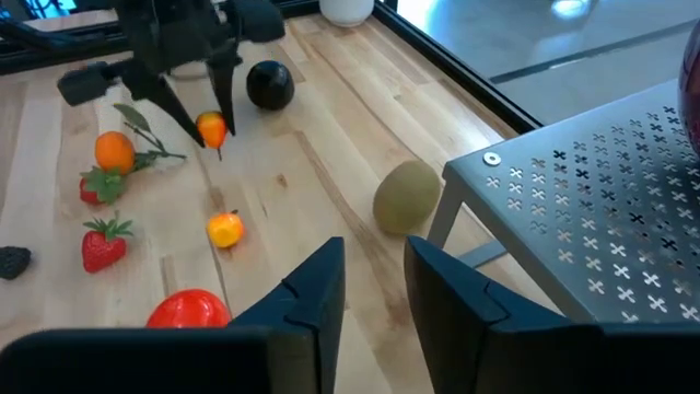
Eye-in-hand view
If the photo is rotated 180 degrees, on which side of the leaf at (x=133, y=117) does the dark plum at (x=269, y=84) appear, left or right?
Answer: left
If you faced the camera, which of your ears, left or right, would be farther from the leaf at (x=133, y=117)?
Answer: left
